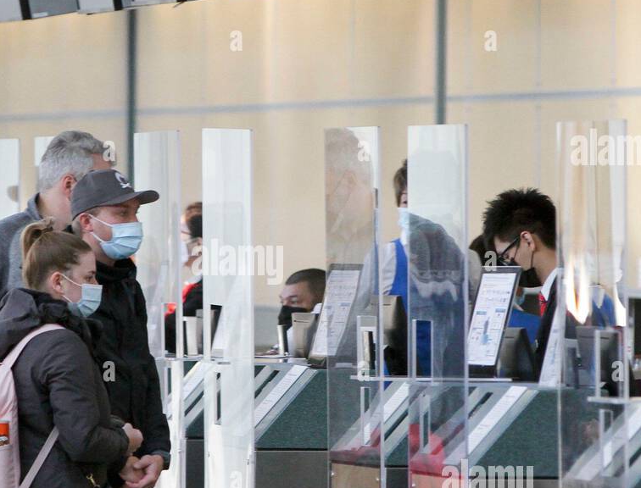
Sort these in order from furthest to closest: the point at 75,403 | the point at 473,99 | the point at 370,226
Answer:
the point at 473,99 → the point at 370,226 → the point at 75,403

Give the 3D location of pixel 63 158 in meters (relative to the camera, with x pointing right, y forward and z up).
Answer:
(-0.78, 4.60, 0.26)

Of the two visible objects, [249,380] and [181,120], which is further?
[181,120]

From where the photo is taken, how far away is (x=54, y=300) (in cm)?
377

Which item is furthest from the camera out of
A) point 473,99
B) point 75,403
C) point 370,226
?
point 473,99

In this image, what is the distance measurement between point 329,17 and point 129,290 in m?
7.43

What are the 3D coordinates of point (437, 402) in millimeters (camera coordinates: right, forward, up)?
(319, 4170, -433)

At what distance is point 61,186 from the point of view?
15.1 feet

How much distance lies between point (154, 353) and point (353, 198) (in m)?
1.13

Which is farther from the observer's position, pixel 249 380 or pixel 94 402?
pixel 249 380

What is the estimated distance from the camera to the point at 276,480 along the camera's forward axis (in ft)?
15.4

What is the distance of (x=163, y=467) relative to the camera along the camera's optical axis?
13.5 ft

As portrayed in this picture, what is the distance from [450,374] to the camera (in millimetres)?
4163

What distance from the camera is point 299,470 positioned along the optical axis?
4.73 meters

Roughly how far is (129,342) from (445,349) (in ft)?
2.88

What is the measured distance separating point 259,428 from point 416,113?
21.0ft

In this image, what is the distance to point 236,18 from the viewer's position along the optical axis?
1208 cm

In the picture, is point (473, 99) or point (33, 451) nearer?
point (33, 451)

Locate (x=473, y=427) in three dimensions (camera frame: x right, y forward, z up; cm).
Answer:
(41, 406, -49)

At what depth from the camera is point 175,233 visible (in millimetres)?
5088

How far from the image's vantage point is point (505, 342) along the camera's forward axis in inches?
171

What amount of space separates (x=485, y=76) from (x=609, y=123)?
6.81 m

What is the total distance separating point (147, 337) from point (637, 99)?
6.26 m
